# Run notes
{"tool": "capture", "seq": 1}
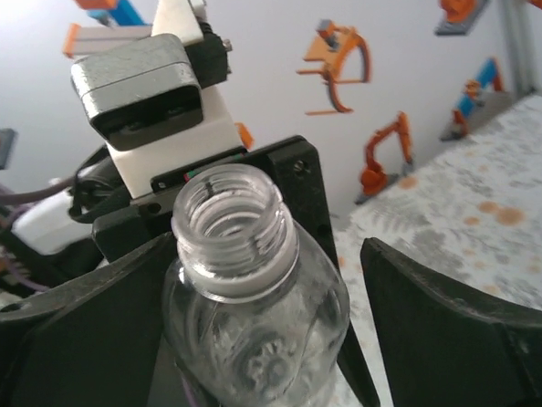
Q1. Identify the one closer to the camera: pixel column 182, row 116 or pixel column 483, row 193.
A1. Pixel column 182, row 116

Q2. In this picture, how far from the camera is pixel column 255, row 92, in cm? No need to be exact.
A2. About 68 cm

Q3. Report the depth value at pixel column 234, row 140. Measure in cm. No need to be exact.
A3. About 17 cm

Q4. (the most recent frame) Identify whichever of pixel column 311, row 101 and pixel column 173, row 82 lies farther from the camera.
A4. Pixel column 311, row 101

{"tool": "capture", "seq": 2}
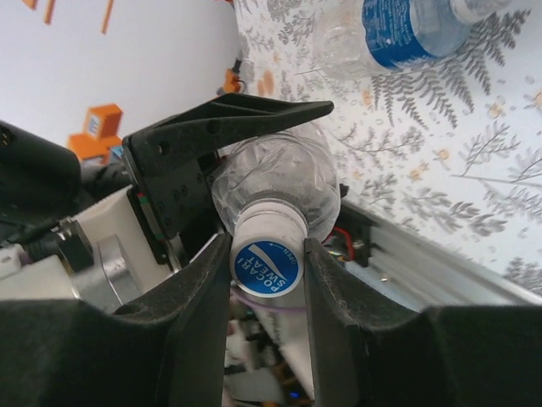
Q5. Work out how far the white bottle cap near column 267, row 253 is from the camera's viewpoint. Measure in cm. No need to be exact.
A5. About 13 cm

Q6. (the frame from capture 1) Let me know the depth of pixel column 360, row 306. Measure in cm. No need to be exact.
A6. About 60 cm

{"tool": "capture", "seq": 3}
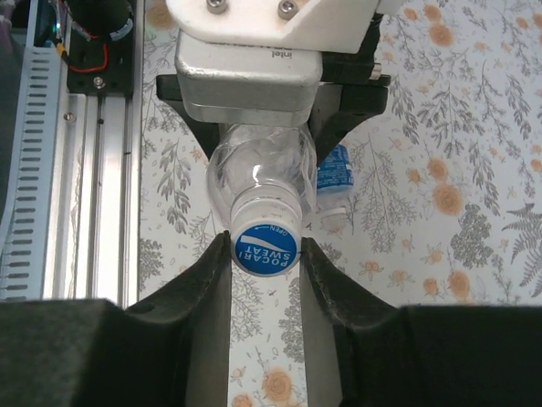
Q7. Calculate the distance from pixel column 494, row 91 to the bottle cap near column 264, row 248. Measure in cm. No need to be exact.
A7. About 55 cm

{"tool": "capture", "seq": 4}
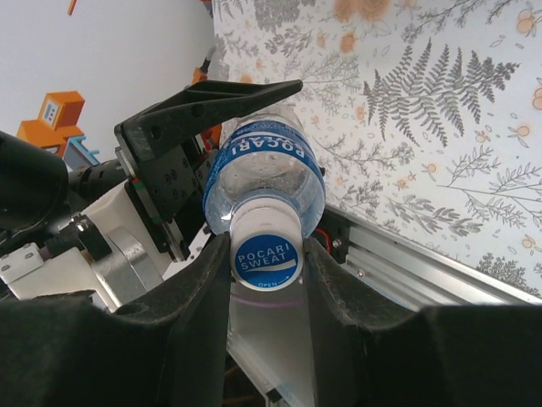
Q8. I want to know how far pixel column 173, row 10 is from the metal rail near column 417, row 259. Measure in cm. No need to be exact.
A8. About 61 cm

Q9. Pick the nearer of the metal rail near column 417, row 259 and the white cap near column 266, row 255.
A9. The white cap

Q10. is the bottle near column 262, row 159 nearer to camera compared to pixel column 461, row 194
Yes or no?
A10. Yes

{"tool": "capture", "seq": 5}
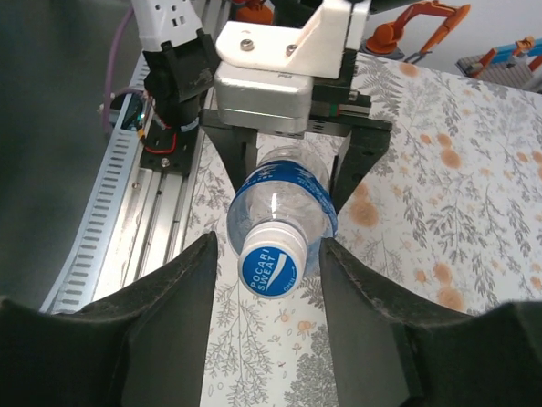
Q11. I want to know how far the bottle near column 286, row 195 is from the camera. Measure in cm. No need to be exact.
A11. About 19 cm

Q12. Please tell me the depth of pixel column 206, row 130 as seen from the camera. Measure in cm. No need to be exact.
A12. About 22 cm

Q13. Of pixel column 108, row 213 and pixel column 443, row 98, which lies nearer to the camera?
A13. Pixel column 108, row 213

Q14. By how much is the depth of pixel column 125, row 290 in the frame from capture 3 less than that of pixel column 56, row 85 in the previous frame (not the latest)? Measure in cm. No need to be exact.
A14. 22 cm

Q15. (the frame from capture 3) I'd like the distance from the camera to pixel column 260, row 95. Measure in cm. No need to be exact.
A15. About 11 cm

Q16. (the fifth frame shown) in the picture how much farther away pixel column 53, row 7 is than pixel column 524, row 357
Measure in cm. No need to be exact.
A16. About 57 cm

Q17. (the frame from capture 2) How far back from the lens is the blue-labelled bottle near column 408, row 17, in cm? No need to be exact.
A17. About 22 cm

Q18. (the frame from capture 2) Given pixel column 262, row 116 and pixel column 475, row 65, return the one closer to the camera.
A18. Pixel column 262, row 116

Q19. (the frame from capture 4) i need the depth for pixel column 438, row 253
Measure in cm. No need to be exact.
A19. About 38 cm

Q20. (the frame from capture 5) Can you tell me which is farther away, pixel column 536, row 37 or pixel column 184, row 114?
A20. Pixel column 536, row 37

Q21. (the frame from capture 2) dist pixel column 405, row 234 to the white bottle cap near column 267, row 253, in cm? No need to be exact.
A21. About 29 cm

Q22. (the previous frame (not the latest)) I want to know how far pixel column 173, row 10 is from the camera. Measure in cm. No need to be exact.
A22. About 66 cm

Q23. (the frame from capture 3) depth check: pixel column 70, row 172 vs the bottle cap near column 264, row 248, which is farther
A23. Pixel column 70, row 172

